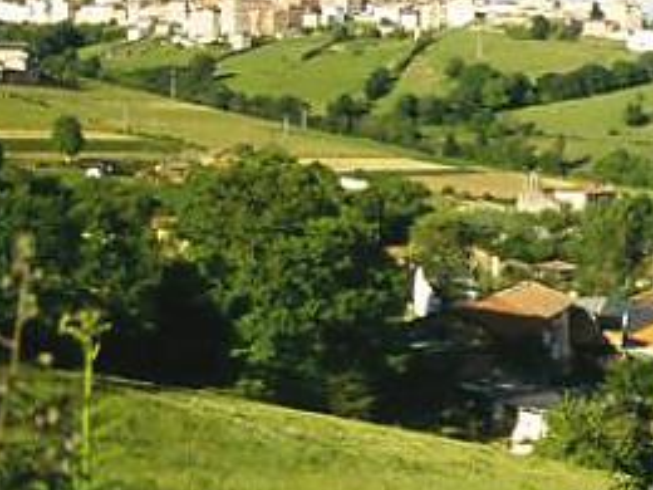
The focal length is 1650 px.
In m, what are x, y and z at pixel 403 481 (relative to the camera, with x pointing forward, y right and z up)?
(19.61, 0.91, -2.81)

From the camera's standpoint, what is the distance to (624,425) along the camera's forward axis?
7716 mm

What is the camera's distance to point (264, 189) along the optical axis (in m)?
53.6

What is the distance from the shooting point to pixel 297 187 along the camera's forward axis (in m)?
53.2

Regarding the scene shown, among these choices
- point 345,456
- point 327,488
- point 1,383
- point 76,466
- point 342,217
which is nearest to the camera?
point 1,383

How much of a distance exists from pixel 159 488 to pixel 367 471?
716 cm

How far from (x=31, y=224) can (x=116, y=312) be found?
7.14m

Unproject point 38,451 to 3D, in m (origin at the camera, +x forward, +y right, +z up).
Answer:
(3.93, -0.66, -0.48)

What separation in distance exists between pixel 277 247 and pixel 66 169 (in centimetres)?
3308

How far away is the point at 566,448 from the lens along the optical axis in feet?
128

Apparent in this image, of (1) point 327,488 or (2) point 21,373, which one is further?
(1) point 327,488

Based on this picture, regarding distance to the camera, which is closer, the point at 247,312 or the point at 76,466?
the point at 76,466

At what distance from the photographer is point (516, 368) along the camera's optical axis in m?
74.0

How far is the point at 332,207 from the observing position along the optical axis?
55.3 metres

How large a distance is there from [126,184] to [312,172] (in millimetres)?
20729

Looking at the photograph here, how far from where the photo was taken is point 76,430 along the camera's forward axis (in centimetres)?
444

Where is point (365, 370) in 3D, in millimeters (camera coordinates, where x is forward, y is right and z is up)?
(52620, 1241, -3992)

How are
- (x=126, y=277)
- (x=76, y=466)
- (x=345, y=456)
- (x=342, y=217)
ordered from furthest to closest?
1. (x=342, y=217)
2. (x=126, y=277)
3. (x=345, y=456)
4. (x=76, y=466)

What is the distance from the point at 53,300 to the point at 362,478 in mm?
13602

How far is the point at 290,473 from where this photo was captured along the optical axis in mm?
18663

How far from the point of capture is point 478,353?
7341cm

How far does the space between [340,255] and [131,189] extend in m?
19.6

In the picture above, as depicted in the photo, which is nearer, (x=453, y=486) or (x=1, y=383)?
(x=1, y=383)
